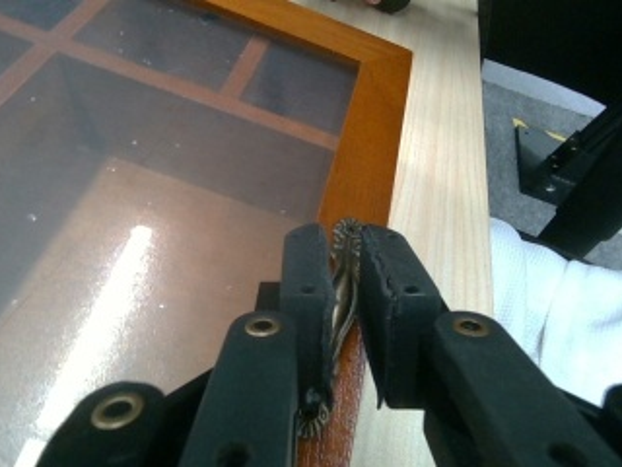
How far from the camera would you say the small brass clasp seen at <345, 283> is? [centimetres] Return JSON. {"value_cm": 10.4}
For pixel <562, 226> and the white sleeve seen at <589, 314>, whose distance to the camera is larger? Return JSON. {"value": "pixel <562, 226>"}
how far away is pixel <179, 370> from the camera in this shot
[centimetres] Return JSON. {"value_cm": 13.8}
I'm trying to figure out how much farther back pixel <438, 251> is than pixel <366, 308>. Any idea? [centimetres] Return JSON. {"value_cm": 12.5}
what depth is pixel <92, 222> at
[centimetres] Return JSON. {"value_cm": 16.6}
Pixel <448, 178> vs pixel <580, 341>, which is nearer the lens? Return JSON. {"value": "pixel <448, 178>"}
